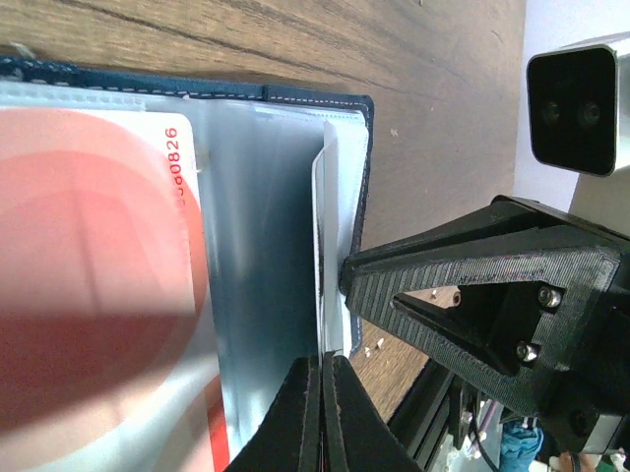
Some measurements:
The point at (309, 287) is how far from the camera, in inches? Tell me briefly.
The camera sees the point at (309, 287) at a depth of 4.9 in.

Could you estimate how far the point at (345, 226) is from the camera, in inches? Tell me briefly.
The distance between the lens and the point at (345, 226) is 5.2 in.

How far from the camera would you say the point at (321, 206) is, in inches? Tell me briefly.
In camera coordinates, the point at (321, 206) has a depth of 4.6 in.

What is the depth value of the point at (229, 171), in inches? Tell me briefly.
From the viewpoint of this photo, the point at (229, 171) is 3.6 in away.

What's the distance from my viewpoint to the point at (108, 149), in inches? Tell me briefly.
The point at (108, 149) is at a depth of 2.5 in.

